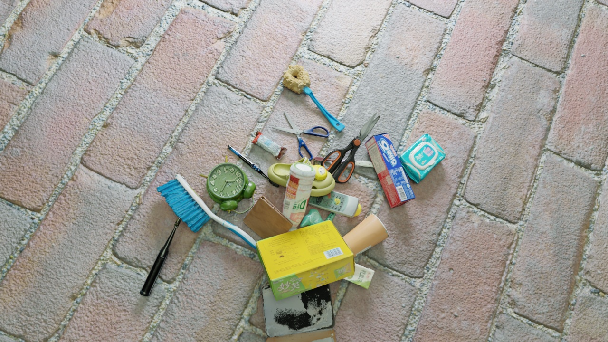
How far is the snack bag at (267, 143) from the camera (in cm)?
124.6
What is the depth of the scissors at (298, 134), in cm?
127.2
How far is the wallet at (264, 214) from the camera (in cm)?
115.4
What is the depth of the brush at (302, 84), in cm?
129.8
